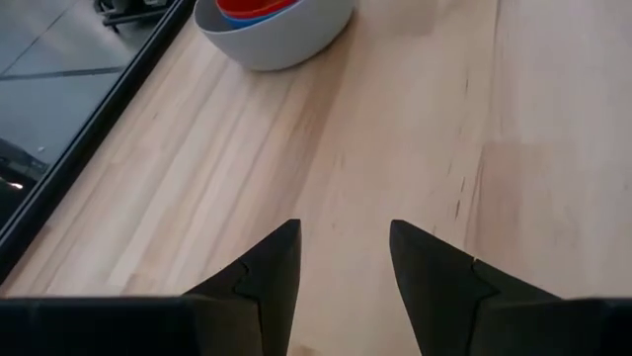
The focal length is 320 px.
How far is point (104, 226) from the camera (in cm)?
28.8
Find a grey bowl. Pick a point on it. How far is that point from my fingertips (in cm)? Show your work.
Where the fingertips would meet: at (348, 237), depth: about 11.0 cm
Grey bowl: at (276, 36), depth: about 26.6 cm
Forward = object depth - fingertip depth = 26.6 - 11.0 = 15.6 cm
Right of the fingertips: about -4.5 cm
Down from the fingertips: about -14.0 cm
Total distance = sqrt(forward^2 + right^2 + down^2) = sqrt(15.6^2 + (-4.5)^2 + (-14.0)^2) = 21.4 cm
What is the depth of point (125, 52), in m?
2.86
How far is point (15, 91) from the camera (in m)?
3.29
